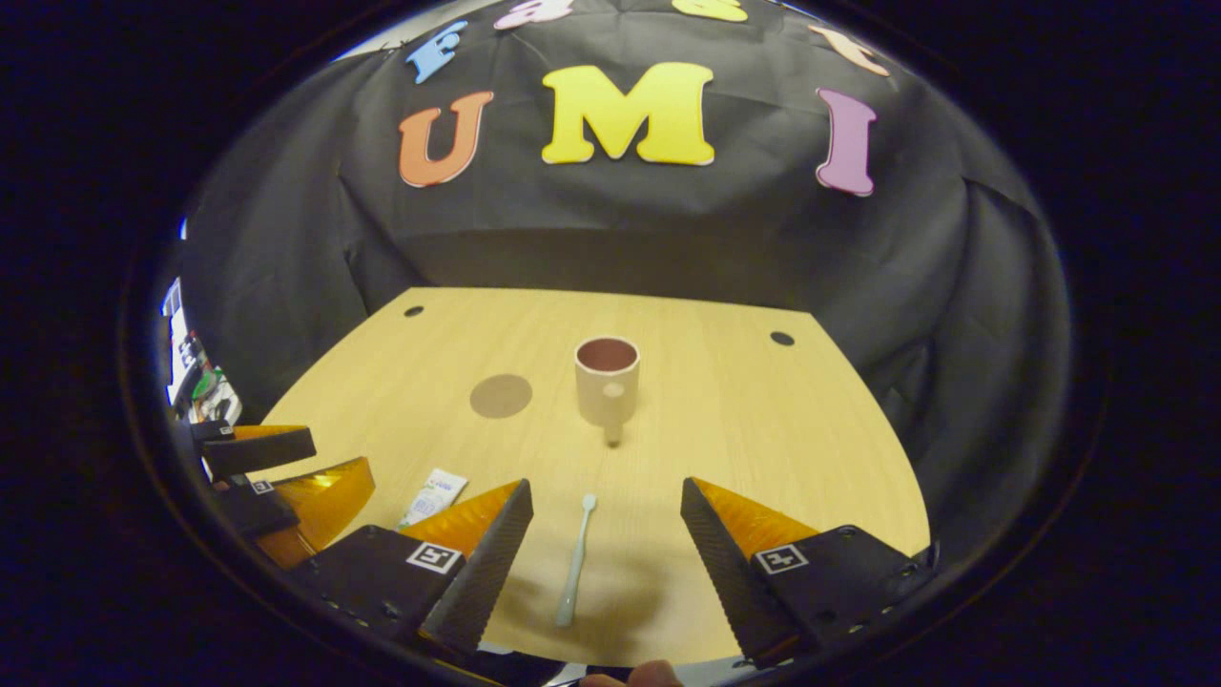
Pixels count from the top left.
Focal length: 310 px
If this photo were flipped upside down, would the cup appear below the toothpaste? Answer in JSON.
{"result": "yes"}
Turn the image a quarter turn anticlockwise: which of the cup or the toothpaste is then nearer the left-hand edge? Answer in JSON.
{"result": "the cup"}
